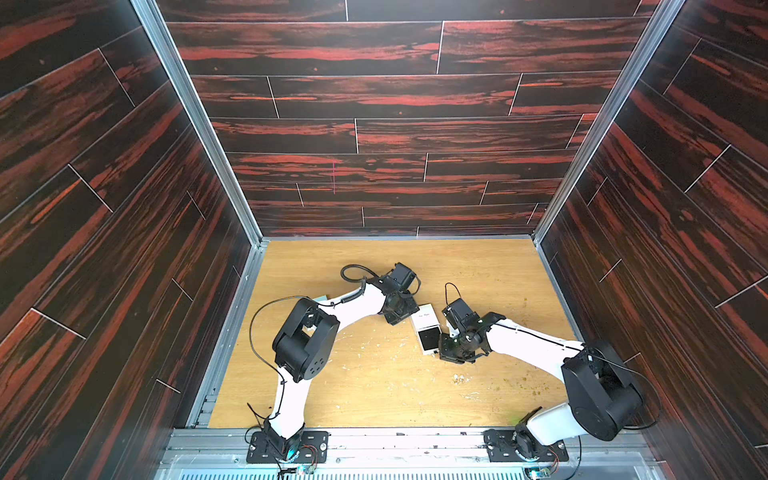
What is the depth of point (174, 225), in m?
0.78
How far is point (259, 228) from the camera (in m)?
1.22
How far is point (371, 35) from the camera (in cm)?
70.3
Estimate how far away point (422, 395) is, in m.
0.84
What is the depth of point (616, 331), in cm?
83.6
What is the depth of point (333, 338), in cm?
53.4
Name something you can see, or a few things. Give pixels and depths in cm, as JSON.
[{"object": "aluminium front rail", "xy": [412, 454], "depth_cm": 74.9}]
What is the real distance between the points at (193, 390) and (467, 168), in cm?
109.9
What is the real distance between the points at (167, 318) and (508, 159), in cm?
110.9
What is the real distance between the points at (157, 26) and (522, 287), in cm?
127.5
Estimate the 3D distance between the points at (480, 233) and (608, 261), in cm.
46.5
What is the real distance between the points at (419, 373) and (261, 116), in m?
0.89
